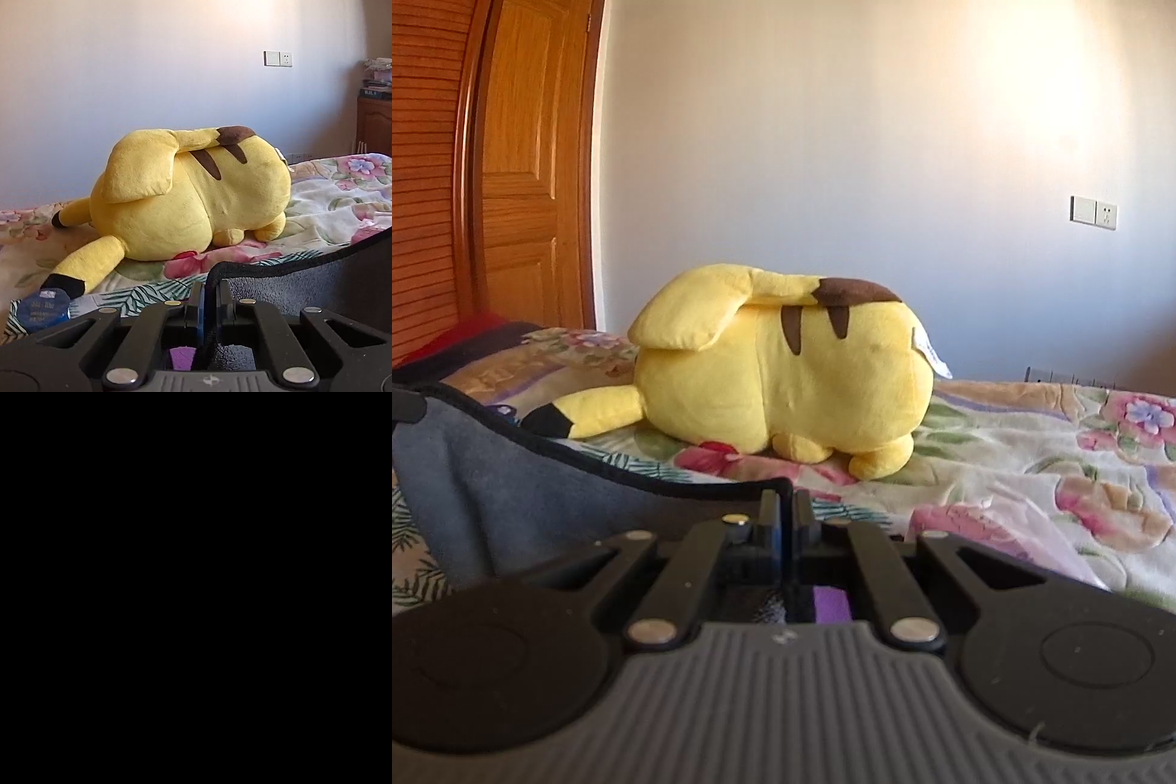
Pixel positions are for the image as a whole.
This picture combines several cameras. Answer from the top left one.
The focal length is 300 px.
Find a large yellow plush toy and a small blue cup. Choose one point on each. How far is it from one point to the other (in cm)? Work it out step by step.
Large yellow plush toy: at (193, 194), depth ≈ 49.3 cm
Small blue cup: at (44, 310), depth ≈ 27.0 cm
Gap in the image plane ≈ 20.2 cm
Depth gap = 49.3 − 27.0 = 22.3 cm
Distance = √(gap in the image plane² + depth gap²) = √(20.2² + 22.3²) = 30.1 cm
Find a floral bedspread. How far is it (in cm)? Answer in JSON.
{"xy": [330, 198], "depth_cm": 71.4}
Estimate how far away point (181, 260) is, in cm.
48.5
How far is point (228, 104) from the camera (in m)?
1.418
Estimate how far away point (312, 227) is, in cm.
58.0
